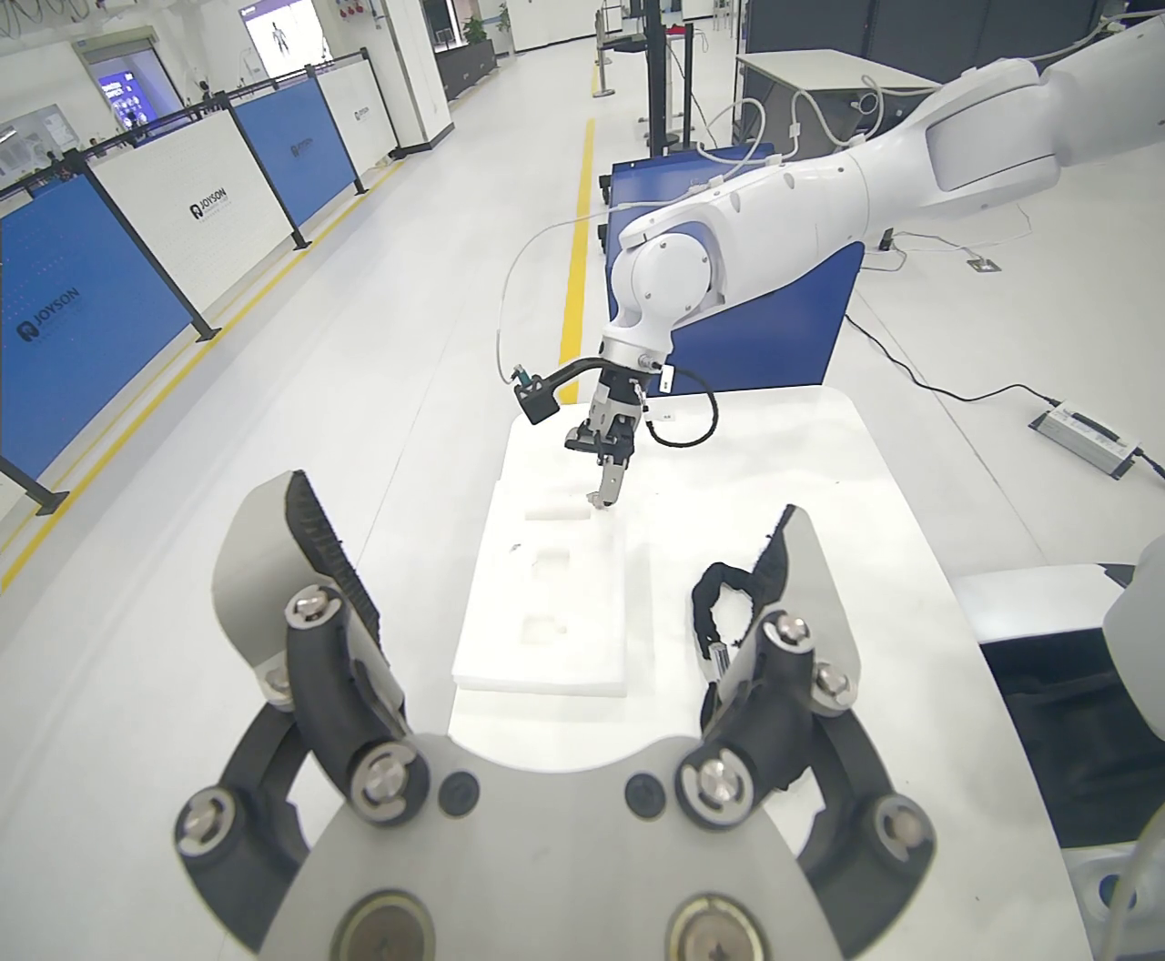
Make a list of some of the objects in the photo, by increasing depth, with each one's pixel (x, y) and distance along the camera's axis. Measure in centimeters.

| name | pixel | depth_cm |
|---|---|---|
| white foam block | [546, 605] | 54.5 |
| blue partition panel | [786, 336] | 76.0 |
| gray desk | [833, 77] | 179.6 |
| white partition panel | [196, 195] | 272.0 |
| wall display screen | [126, 94] | 352.7 |
| blue partition panel | [293, 134] | 356.6 |
| white partition panel | [351, 94] | 431.8 |
| white partition panel | [535, 24] | 604.6 |

